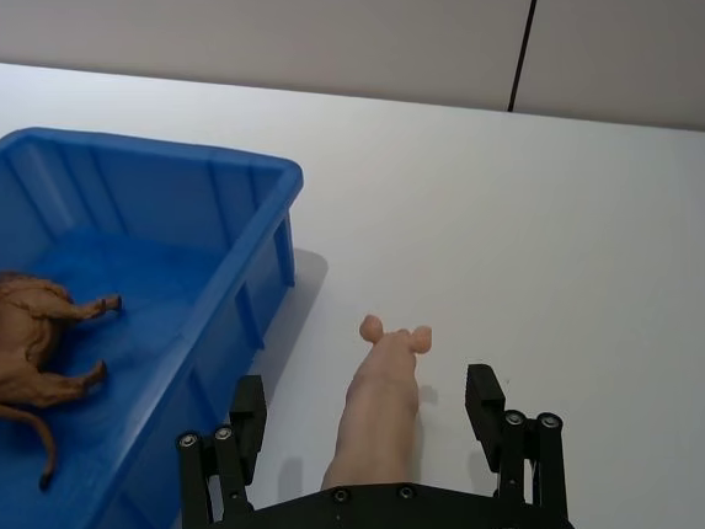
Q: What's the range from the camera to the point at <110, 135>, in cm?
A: ~27.4 centimeters
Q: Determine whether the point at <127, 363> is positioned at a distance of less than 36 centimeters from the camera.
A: yes
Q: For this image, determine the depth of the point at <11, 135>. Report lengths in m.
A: ~0.273 meters
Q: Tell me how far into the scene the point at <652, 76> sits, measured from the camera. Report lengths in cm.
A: ~39.7 centimeters
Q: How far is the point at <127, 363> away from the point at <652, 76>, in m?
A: ~0.444 meters
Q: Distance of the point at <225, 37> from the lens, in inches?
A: ~18.1 inches
